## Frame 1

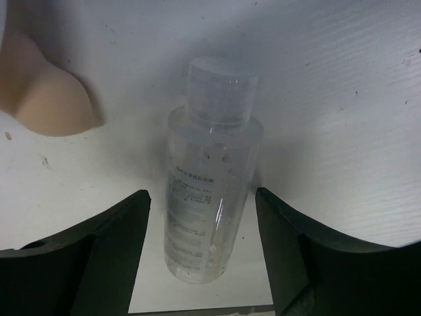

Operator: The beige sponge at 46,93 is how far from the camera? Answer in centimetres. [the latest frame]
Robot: approximately 11.5 centimetres
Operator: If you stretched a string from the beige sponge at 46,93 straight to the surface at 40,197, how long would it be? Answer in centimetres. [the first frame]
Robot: approximately 11.5 centimetres
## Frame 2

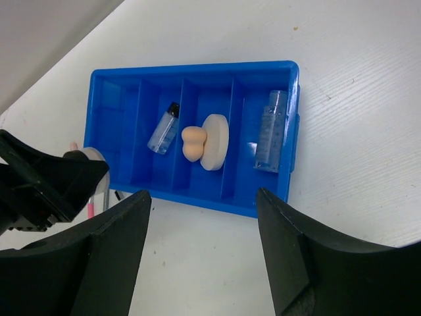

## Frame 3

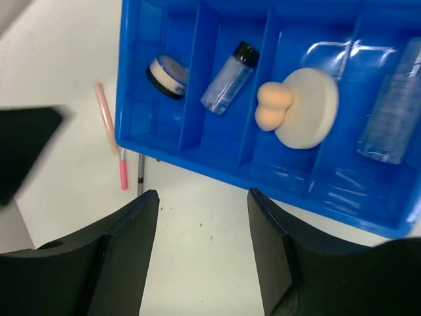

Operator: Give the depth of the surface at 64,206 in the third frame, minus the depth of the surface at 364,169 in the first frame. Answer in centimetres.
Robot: 44.3 centimetres
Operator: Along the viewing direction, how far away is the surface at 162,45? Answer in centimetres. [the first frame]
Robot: approximately 11.7 centimetres
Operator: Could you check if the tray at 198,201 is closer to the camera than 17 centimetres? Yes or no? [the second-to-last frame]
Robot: no
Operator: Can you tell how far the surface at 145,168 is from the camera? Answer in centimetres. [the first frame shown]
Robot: approximately 15.9 centimetres
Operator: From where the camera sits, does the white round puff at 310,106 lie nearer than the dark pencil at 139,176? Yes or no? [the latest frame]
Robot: yes
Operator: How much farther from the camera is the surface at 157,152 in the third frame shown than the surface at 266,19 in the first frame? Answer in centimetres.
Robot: 22.0 centimetres
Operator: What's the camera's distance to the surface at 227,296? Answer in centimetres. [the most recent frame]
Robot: approximately 42.4 centimetres
